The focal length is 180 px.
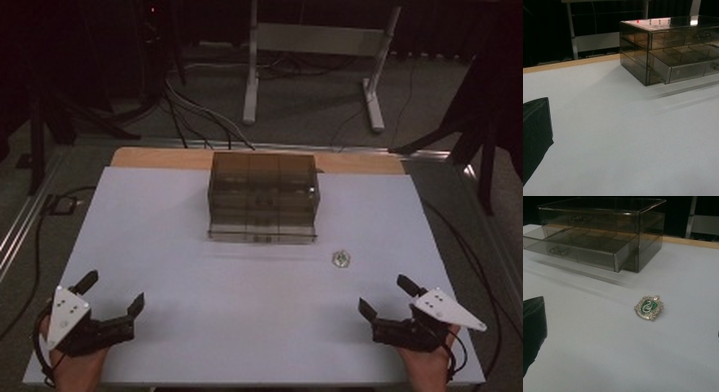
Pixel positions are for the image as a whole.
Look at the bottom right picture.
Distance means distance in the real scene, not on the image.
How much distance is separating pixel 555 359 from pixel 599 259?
0.490ft

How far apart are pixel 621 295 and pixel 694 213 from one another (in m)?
1.66

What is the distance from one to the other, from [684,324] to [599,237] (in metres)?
0.21

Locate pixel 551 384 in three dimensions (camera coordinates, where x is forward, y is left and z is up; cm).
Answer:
(16.6, 6.6, -8.6)

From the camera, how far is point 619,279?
0.31 m

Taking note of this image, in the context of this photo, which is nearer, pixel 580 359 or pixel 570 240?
pixel 580 359

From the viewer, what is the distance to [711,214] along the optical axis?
1.57m

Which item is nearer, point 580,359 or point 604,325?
point 580,359

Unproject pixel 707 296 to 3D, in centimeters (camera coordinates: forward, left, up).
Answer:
(26.6, -12.7, -0.4)

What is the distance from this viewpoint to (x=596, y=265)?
0.28 metres

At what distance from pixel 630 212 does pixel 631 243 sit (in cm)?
4.6

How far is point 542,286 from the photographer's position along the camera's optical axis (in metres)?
0.30

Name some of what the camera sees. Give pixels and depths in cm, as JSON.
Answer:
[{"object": "drawer box", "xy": [604, 228], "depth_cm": 31.1}, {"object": "pendant", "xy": [649, 307], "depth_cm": 23.6}]

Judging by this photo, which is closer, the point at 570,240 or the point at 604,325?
the point at 604,325

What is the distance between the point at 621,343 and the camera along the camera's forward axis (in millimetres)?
203

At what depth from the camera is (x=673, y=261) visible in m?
0.36

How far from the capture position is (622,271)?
33.5 centimetres

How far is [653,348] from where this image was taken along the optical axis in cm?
19.6
